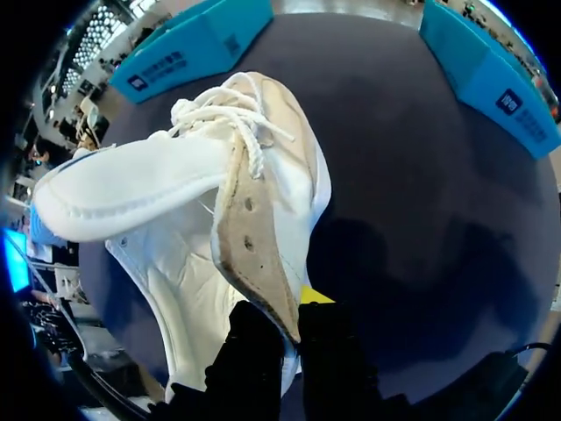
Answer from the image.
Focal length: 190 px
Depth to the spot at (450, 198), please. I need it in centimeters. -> 16.0
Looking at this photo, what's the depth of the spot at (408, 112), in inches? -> 7.2
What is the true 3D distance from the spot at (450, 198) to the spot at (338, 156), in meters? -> 0.147
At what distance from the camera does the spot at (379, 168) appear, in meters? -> 0.181
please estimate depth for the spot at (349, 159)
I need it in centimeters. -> 18.8
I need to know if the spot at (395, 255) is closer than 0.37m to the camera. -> Yes
